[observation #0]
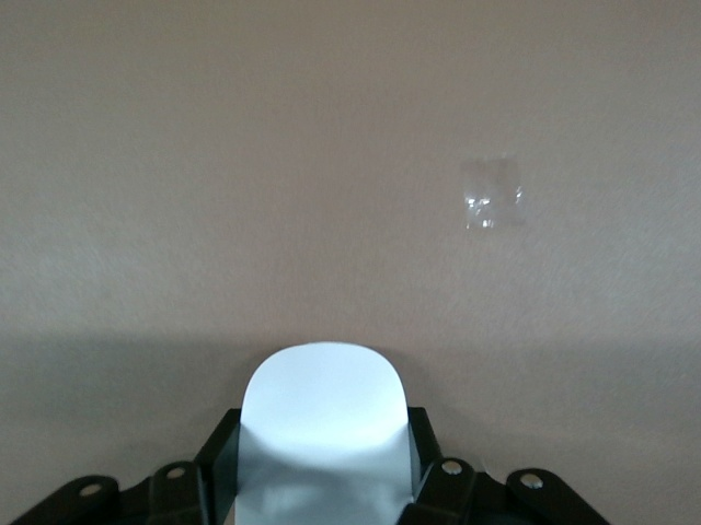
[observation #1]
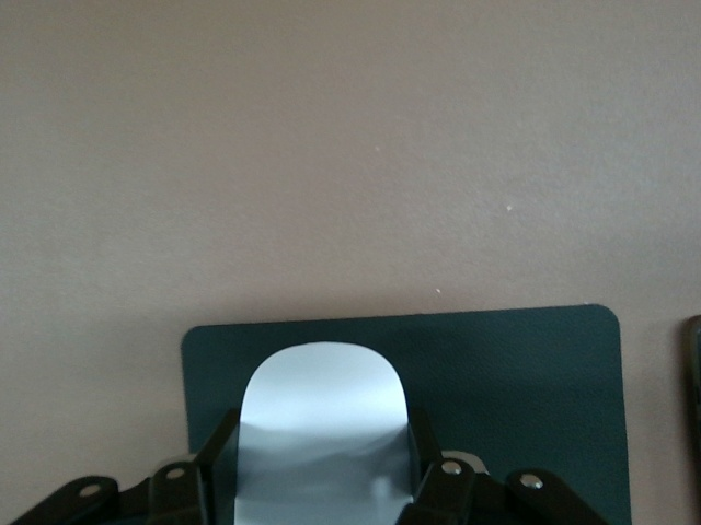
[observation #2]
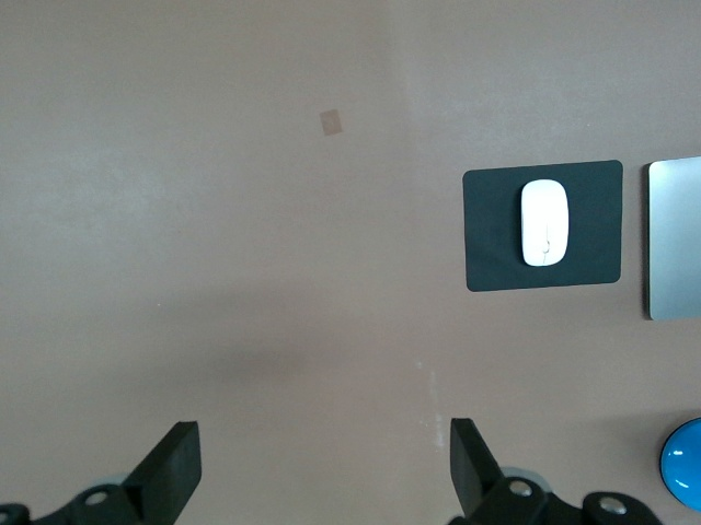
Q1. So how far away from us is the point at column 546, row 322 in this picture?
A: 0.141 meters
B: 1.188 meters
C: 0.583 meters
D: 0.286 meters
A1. C

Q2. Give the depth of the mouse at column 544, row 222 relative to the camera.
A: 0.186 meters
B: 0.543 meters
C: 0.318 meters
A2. B

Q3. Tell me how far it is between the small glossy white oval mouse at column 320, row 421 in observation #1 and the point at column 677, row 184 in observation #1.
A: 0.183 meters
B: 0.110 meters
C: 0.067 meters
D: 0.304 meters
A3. A

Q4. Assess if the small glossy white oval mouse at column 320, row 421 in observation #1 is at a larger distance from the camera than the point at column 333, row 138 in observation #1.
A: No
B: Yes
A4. A

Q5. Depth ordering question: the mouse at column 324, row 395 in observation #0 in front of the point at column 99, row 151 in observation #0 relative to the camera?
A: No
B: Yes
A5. B

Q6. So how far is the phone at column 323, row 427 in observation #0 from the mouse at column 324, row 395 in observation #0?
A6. 0.010 meters

